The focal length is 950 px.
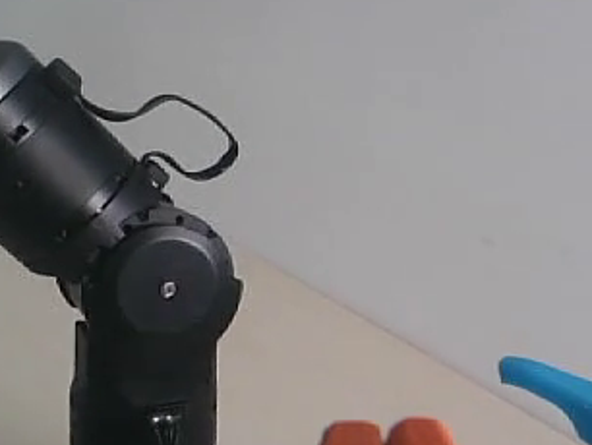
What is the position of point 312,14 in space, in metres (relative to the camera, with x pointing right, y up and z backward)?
(0.014, 0.175, -0.804)

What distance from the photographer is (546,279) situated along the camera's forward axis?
0.718 meters

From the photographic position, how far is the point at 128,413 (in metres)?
0.353

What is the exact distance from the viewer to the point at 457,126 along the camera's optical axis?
2.420ft

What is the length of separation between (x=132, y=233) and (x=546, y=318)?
1.522 feet

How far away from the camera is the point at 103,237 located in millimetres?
343

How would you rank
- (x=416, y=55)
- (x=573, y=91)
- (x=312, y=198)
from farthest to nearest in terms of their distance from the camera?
(x=312, y=198) > (x=416, y=55) > (x=573, y=91)

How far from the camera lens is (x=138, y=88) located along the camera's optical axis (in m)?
0.976

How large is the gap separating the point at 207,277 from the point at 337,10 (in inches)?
18.96

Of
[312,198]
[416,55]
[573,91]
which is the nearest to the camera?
[573,91]

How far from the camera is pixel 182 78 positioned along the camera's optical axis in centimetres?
93.0

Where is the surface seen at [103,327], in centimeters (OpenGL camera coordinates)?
(-6.8, -3.8, -34.8)

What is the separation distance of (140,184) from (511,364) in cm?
15.0

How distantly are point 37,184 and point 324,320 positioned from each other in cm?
53.1

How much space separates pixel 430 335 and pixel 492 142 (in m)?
0.184

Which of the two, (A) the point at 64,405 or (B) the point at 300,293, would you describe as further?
(B) the point at 300,293

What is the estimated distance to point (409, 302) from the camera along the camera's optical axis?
815 millimetres

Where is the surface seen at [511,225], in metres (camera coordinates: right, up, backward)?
(0.167, -0.002, -0.727)

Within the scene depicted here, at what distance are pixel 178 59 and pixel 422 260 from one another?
0.316 meters

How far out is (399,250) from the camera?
80.7 centimetres

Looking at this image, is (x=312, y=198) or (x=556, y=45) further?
(x=312, y=198)

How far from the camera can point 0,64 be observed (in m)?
0.332
